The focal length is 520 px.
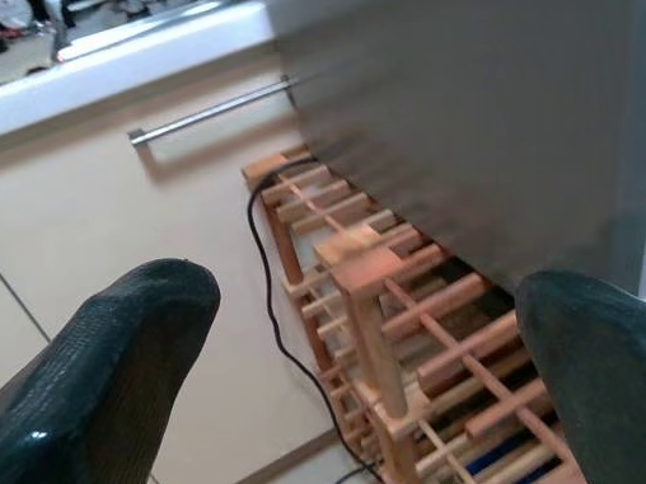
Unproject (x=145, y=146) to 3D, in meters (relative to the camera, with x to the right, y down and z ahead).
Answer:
(-0.193, -0.104, 0.561)

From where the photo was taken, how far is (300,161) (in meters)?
0.60

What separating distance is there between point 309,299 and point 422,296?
350 mm

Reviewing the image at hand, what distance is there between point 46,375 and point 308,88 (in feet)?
1.59

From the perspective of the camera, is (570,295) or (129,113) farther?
(129,113)

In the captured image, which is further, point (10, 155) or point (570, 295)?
point (10, 155)

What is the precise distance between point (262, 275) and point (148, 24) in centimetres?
34.0

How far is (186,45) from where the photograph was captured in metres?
0.52

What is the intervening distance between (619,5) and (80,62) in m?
0.48

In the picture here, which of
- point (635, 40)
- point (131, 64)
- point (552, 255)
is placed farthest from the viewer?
point (131, 64)

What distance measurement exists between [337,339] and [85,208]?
0.35m

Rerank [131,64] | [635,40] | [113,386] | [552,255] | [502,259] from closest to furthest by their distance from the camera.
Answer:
[113,386] → [635,40] → [552,255] → [502,259] → [131,64]

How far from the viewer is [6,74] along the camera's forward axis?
52.7 cm

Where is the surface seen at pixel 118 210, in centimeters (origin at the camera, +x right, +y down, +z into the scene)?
(-23.0, -3.6, 58.2)

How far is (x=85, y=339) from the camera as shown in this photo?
6.7 cm

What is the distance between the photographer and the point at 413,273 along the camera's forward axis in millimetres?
397

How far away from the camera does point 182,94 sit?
0.55 meters

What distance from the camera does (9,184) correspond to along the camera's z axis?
0.52 m

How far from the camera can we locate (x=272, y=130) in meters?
0.62

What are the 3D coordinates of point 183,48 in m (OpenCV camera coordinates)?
(-0.142, -0.197, 0.525)

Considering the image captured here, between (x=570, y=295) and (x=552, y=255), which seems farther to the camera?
(x=552, y=255)

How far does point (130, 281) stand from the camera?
0.280 feet

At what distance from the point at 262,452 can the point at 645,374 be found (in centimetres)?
92.0
